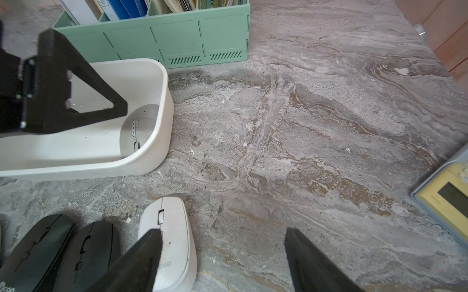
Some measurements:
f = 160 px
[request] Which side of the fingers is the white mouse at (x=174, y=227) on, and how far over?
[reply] 2.4 inches left or so.
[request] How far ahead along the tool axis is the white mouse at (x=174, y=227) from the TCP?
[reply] Roughly 2.4 inches ahead of the tips.
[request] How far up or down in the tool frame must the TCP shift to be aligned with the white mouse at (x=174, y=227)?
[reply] It's 2.8 inches down.
